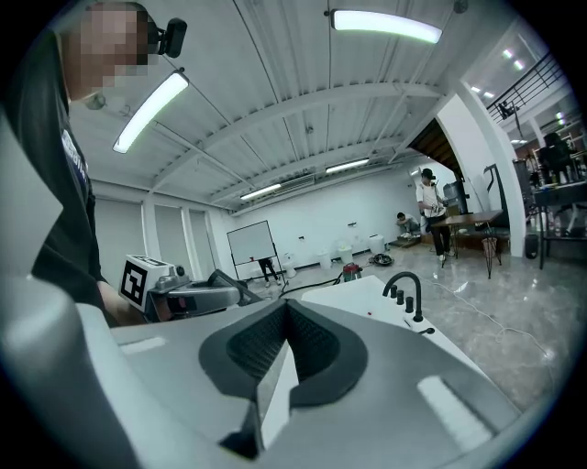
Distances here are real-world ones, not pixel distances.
The vector from the point at [304, 245] to the point at [387, 267] has a length of 2.65 m.
The vector from the point at [264, 221] to the point at [208, 162] has a length of 1.83 m.
The vector from the point at [286, 166] to the point at [263, 169] has a length of 0.58 m.
Comparing how far the point at [304, 245] and the point at [263, 169] are from the camera, the nearer is the point at [263, 169].
